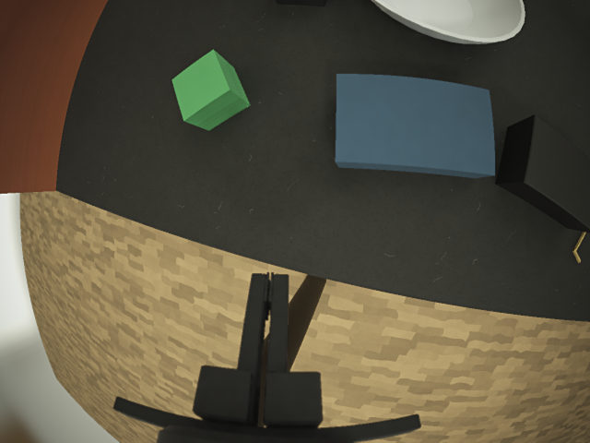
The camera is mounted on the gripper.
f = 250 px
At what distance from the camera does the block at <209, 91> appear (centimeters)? The z-distance from the camera to the block at <209, 91> is 13.7 centimeters.
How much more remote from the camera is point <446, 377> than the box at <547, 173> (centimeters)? Relative to the camera, point <446, 377> is deeper than the box at <547, 173> by 88.5 centimeters.
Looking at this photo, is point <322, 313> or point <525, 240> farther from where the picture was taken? In terms of distance to the camera, between point <322, 313> and point <525, 240> the larger belongs to point <322, 313>.
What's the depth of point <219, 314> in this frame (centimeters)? Point <219, 314> has a depth from the camera of 124.2 centimeters.
